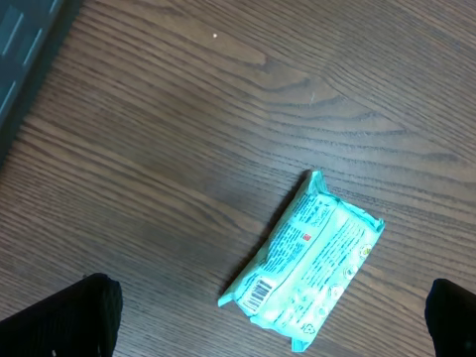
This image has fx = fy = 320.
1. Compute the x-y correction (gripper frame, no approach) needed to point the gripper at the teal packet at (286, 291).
Move 1.2 cm right and 11.3 cm down.
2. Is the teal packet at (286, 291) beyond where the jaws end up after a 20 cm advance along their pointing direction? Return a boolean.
False
